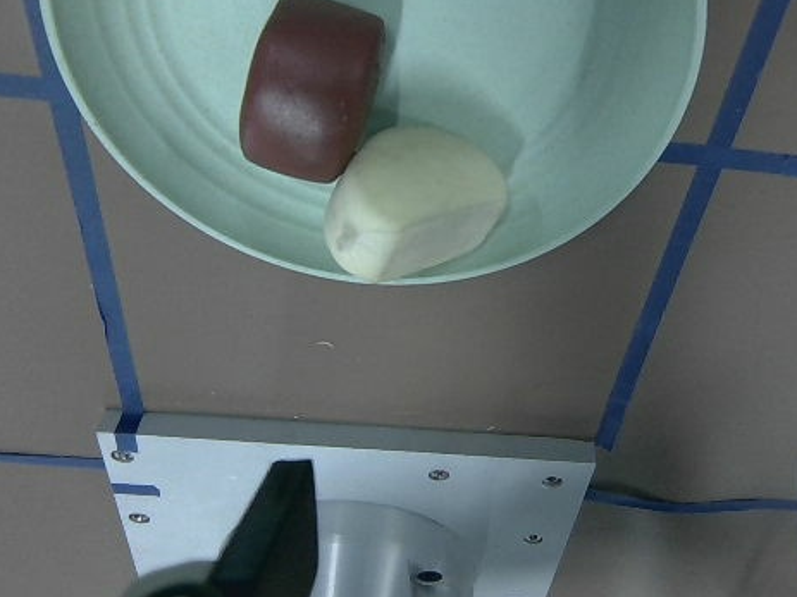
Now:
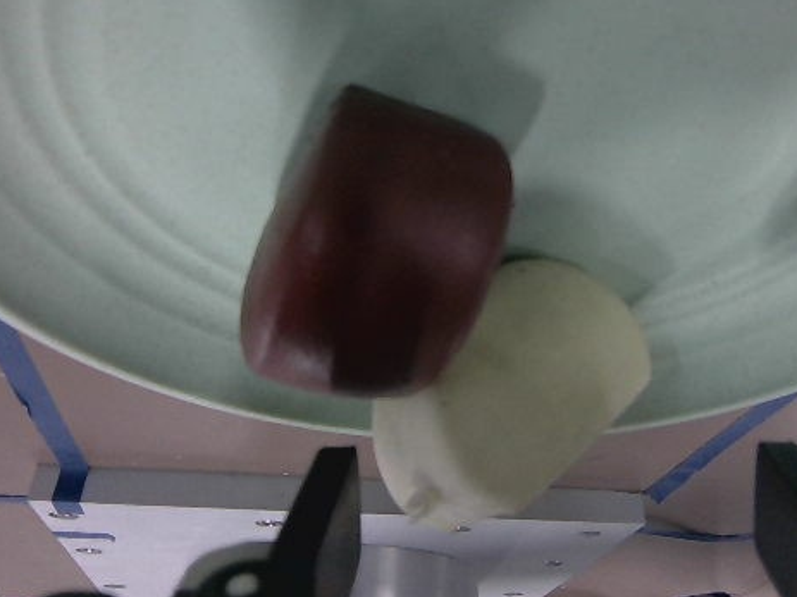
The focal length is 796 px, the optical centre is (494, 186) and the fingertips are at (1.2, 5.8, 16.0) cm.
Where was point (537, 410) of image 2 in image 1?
[416, 182]
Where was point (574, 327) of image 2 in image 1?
[447, 153]
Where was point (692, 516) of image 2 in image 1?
[644, 479]
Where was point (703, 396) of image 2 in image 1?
[555, 232]
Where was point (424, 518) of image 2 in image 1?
[345, 254]
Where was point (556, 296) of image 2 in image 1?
[438, 139]
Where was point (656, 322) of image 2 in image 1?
[523, 186]
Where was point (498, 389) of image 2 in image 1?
[391, 169]
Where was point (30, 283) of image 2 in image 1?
[124, 128]
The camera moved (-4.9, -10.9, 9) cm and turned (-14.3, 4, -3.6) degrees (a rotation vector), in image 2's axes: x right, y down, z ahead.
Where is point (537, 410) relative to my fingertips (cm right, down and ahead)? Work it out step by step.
Same point in image 1: (416, 182)
Lens distortion: small
Without the rotation = (416, 182) rotated by (14.3, -4, 3.6) degrees = (362, -29)
Shift in y = -29 - 410 = -439 px
Pixels from centre = -29 - 186 = -215 px
Depth = (focal length · move down - pixels from centre · move ahead) / shift = (796 · (-10.9) - (-215) · 9) / (-439) = (-8676.4 - (-1935)) / (-439) = -6741.4 / (-439) = 15.4 cm
Right of the camera = (x - centre x) · depth / focal length = (537 - 494) · 15.4 / 796 = 0.8 cm
Down from the camera = (y - centre y) · depth / focal length = (410 - 186) · 15.4 / 796 = 4.3 cm
Offset = (right, down, depth) - fingertips = (0.8, 4.3, 15.4) - (1.2, 5.8, 16.0) = (-0.4, -1.5, -0.6) cm
Would closing now pinch that exact spot? maybe
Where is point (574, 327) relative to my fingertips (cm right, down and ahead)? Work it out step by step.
Same point in image 1: (447, 153)
Lens distortion: small
Without the rotation = (447, 153) rotated by (14.3, -4, 3.6) degrees = (396, -58)
Shift in y = -58 - 327 = -385 px
Pixels from centre = -58 - 186 = -244 px
Depth = (focal length · move down - pixels from centre · move ahead) / shift = (796 · (-10.9) - (-244) · 9) / (-385) = (-8676.4 - (-2196)) / (-385) = -6480.4 / (-385) = 16.8 cm
Right of the camera = (x - centre x) · depth / focal length = (574 - 494) · 16.8 / 796 = 1.7 cm
Down from the camera = (y - centre y) · depth / focal length = (327 - 186) · 16.8 / 796 = 3.0 cm
Offset = (right, down, depth) - fingertips = (1.7, 3.0, 16.8) - (1.2, 5.8, 16.0) = (0.5, -2.8, 0.8) cm
Would closing now pinch that exact spot? no
